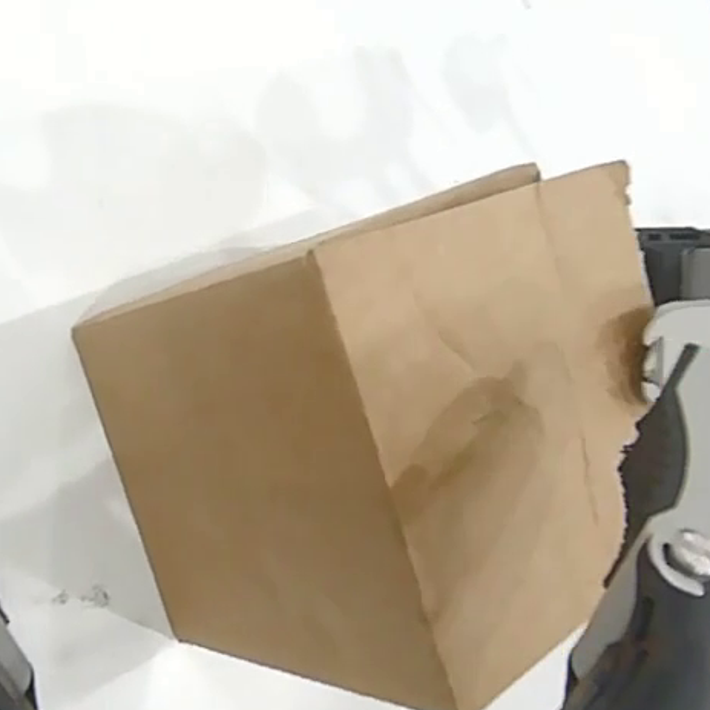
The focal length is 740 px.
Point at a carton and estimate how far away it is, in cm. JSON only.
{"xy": [381, 445], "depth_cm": 11.4}
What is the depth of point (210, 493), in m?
0.148
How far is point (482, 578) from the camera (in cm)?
12.5
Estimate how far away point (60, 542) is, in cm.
16.3
